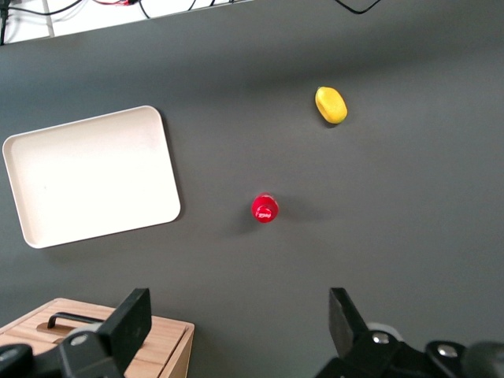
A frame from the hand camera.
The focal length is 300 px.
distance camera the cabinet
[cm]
61.3 centimeters

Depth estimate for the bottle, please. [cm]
52.1 centimeters

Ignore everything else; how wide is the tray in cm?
37.4 centimeters

